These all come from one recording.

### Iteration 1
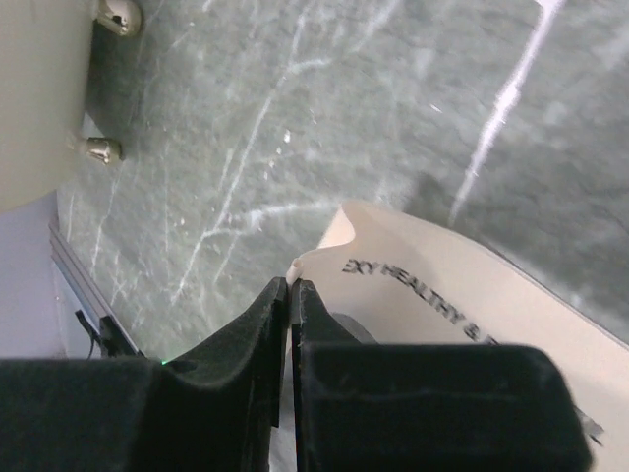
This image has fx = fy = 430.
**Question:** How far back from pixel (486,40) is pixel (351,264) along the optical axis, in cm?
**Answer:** 4 centimeters


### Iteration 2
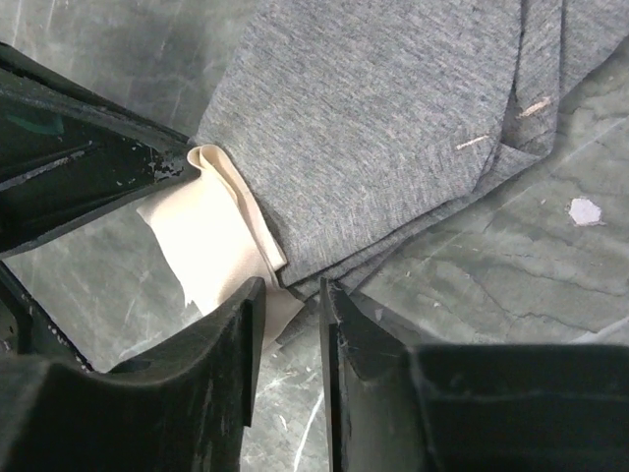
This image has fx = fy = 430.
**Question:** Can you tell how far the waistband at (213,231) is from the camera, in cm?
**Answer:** 16 centimeters

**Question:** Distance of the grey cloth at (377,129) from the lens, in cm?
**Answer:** 12 centimeters

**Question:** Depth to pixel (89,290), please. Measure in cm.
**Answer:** 26 centimeters


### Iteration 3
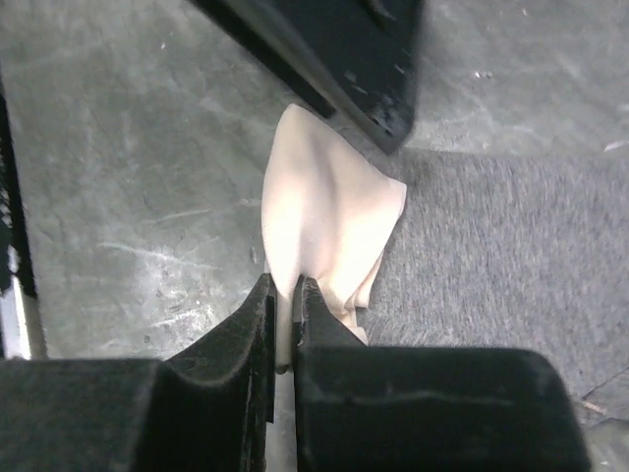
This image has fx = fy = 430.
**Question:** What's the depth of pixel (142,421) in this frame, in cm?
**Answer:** 3 centimeters

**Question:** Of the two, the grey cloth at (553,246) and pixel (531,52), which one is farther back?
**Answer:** Pixel (531,52)

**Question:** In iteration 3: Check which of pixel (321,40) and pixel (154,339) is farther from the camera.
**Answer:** Pixel (154,339)

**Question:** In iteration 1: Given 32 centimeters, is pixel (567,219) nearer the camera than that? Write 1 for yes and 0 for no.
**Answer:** 1

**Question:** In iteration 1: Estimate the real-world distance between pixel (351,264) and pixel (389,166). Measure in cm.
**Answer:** 5 centimeters

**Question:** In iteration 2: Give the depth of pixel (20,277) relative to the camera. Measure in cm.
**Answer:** 31 centimeters

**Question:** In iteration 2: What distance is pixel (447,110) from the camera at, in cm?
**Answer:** 11 centimeters

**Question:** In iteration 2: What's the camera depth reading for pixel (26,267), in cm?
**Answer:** 30 centimeters

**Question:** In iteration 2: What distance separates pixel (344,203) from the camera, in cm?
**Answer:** 14 centimeters

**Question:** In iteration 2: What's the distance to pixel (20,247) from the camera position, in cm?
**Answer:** 15 centimeters

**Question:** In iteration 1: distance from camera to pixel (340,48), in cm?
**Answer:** 19 centimeters

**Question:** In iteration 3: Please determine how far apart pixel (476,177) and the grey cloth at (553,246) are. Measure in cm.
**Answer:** 4 centimeters

